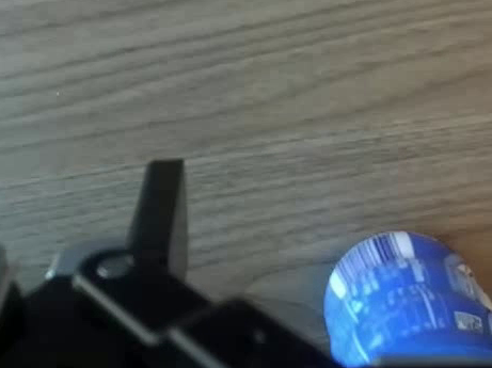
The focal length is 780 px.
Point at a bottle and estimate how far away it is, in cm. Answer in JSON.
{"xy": [408, 296], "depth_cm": 23.8}
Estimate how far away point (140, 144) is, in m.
0.284
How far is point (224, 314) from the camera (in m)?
0.095
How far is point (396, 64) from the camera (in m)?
0.277
